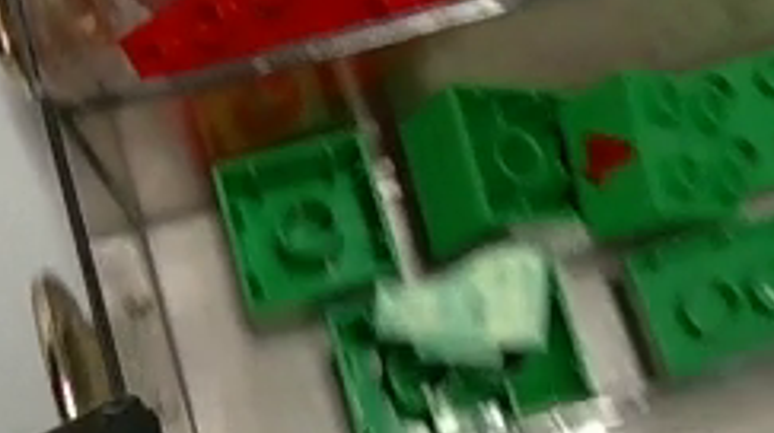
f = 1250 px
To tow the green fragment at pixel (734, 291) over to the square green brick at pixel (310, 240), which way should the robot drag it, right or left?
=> left
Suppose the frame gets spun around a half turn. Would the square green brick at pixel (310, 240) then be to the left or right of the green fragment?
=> right
